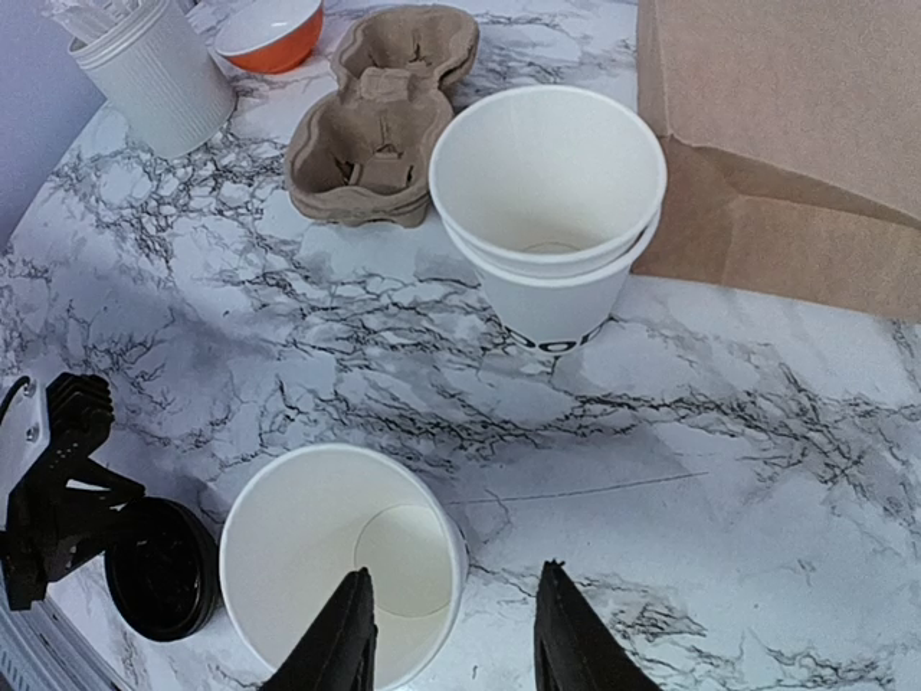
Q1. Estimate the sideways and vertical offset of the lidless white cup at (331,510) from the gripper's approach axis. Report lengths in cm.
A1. 5.4 cm to the left, 7.5 cm down

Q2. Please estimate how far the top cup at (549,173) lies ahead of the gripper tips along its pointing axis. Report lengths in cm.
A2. 16.9 cm

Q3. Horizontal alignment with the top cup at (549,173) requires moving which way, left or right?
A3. right

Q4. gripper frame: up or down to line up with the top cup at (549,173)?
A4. up

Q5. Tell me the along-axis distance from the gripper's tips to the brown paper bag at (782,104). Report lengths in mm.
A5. 150 mm

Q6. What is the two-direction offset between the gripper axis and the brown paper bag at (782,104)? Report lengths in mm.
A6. 159 mm to the right, 110 mm up

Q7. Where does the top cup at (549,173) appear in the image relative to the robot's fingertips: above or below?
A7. above

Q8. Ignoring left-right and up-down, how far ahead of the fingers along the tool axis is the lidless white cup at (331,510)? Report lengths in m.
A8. 0.097 m

